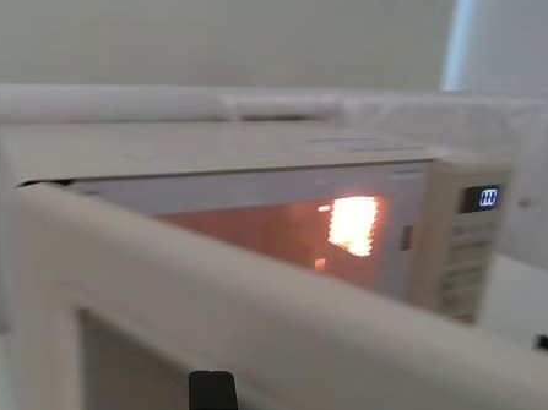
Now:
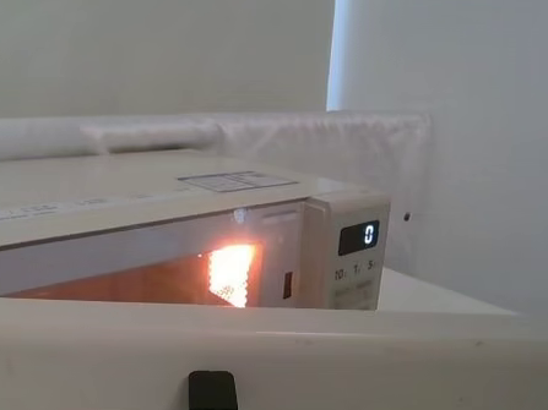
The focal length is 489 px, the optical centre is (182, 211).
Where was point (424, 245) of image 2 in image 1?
[542, 233]
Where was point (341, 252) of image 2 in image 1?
[462, 211]
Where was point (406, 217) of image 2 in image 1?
[523, 203]
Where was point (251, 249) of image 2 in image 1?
[376, 201]
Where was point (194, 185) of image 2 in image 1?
[327, 145]
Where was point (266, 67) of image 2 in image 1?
[385, 46]
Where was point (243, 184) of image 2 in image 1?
[371, 147]
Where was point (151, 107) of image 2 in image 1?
[273, 82]
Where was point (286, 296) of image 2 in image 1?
[403, 248]
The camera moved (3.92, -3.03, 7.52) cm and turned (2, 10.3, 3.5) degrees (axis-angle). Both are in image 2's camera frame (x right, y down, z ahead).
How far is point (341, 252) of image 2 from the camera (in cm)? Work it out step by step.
Same point in image 1: (462, 211)
Lens distortion: small
Without the rotation = (462, 211) rotated by (-2, -10.3, -3.5) degrees = (355, 214)
Parallax in y = 214 - 252 = -38 px
Pixels from centre = 214 - 211 = 3 px
Depth = (focal length × move down - pixels from centre × move ahead) / parallax = (489 × (-3.03) - 3 × 7.52) / (-38) = (-1481.67 - 22.56) / (-38) = -1504.23 / (-38) = 39.6 cm
